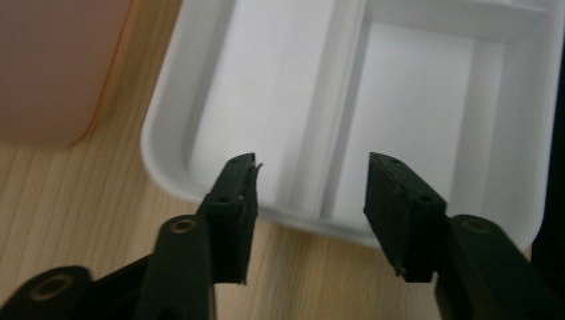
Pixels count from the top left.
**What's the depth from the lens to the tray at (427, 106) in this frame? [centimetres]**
14.4

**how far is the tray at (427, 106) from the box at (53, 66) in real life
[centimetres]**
17.1

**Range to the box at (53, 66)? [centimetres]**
12.1

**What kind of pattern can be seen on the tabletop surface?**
Wood grain

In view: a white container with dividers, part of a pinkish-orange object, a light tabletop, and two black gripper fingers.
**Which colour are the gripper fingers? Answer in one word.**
Black

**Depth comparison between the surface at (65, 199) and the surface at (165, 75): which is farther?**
surface at (65, 199)

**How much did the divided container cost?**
The photo can't tell us what the divided container cost.

